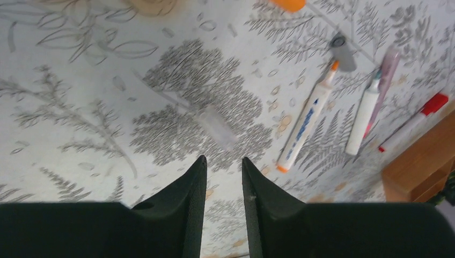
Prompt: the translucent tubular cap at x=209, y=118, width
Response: Just about 1.4 cm.

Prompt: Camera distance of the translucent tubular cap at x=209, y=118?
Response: About 16.3 cm from the camera.

